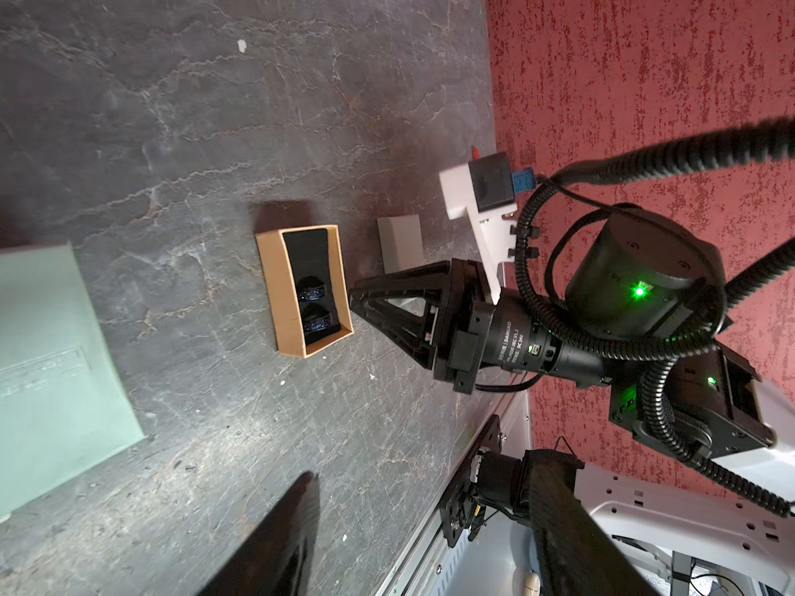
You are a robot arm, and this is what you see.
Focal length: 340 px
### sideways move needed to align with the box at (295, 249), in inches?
Estimate: 3.4in left.

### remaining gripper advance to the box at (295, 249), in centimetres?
Around 15.1cm forward.

